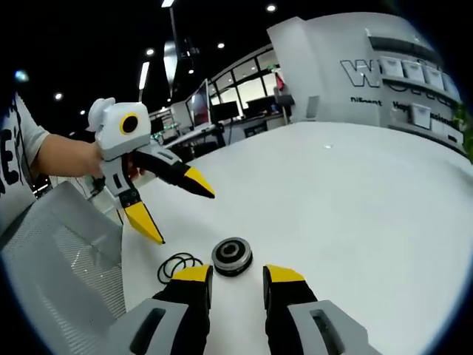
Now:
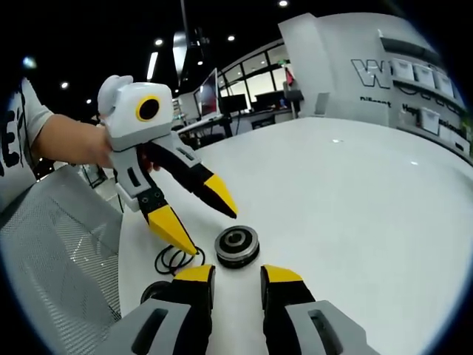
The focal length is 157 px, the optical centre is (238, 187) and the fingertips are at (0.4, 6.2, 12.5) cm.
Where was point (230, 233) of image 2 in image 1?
[225, 245]
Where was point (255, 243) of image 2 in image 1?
[248, 253]
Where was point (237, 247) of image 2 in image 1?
[232, 257]
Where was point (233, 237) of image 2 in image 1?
[227, 249]
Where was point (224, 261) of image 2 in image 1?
[220, 270]
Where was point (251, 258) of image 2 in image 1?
[245, 267]
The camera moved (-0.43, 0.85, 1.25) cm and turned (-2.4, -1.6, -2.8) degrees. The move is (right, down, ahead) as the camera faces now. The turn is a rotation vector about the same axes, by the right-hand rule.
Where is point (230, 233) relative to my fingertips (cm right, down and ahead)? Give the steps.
In image 1: (225, 245)
Lens distortion: small
Corrected for the turn = (225, 245) rotated by (2.4, 1.6, 2.8) degrees = (227, 237)
Shift in y = 237 − 233 = 4 px, too small to triangulate
Depth ≈ 14.7 cm
Right of the camera ≈ -0.7 cm
Down from the camera ≈ 4.5 cm
From the fingertips = (right, down, depth) − fingertips = (-0.7, 4.5, 14.7) − (0.4, 6.2, 12.5) = (-1.1, -1.7, 2.2) cm
Would closing now pinch that exact spot? no
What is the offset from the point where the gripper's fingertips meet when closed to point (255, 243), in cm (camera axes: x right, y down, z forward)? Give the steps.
In image 1: (248, 253)
Lens distortion: small
Corrected for the turn = (248, 253) rotated by (2.4, 1.6, 2.8) degrees = (249, 246)
Shift in x = 249 − 255 = -6 px, too small to triangulate
Depth ≈ 13.3 cm
Right of the camera ≈ 1.5 cm
Down from the camera ≈ 5.0 cm
From the fingertips = (right, down, depth) − fingertips = (1.5, 5.0, 13.3) − (0.4, 6.2, 12.5) = (1.1, -1.2, 0.8) cm
Would closing now pinch that exact spot? maybe
